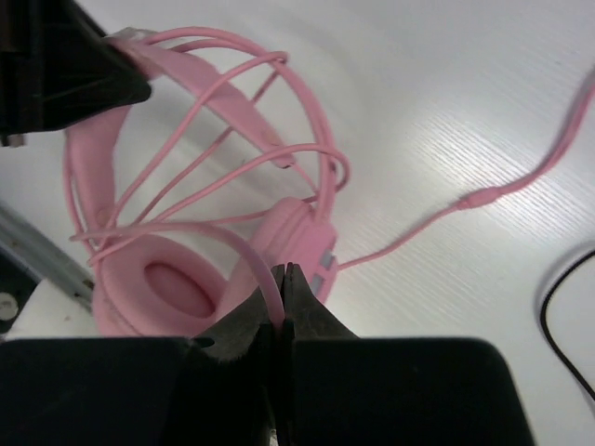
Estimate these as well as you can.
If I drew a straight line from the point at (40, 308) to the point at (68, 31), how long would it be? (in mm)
323 millimeters
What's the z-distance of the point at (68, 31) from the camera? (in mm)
173 millimeters
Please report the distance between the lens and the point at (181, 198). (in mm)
352 millimeters
